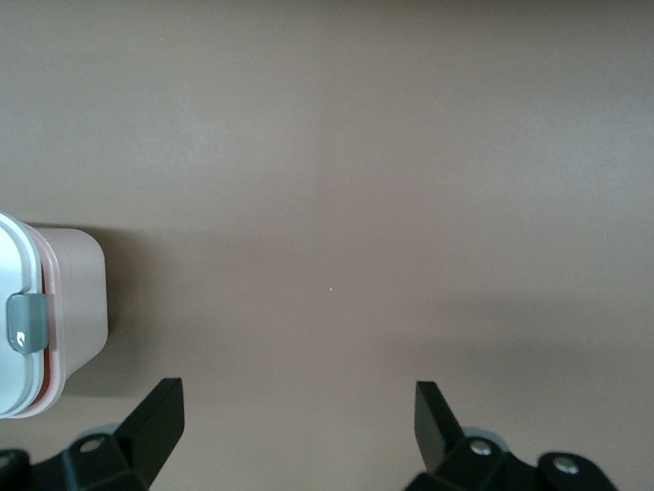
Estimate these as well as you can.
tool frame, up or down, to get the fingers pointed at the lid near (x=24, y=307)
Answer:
down
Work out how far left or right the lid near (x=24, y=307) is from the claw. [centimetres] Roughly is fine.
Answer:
left 32 centimetres
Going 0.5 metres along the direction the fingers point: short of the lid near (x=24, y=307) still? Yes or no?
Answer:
no
